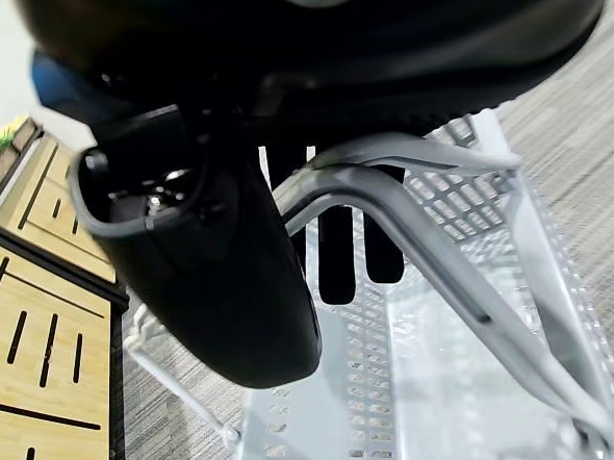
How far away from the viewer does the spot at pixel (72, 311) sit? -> 111.1 cm
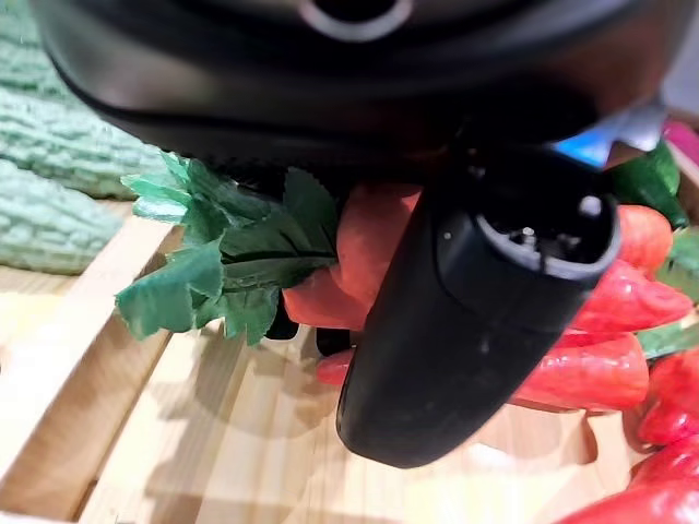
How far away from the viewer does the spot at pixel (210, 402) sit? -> 12.6 cm
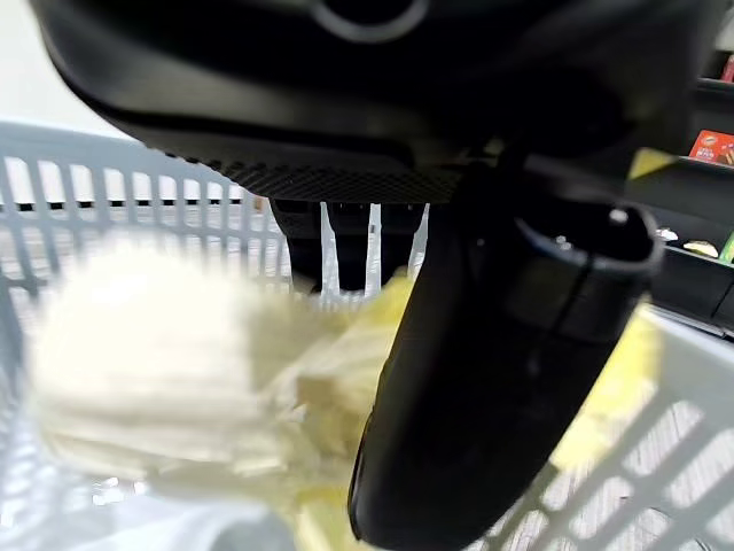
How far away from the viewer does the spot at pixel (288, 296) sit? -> 13.7 cm
